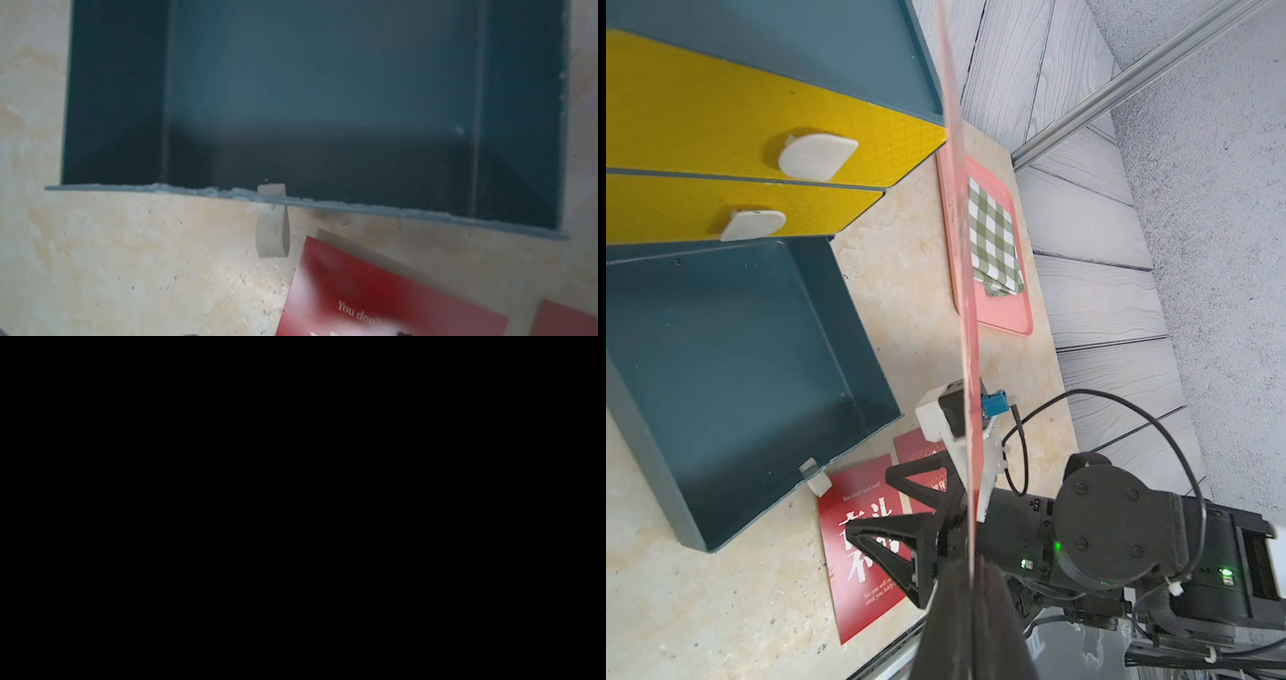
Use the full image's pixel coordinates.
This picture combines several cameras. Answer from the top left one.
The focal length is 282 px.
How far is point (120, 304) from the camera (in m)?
0.19
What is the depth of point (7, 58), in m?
0.23
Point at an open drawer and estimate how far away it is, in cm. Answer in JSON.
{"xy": [315, 45], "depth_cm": 15.1}
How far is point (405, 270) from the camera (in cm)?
13.8
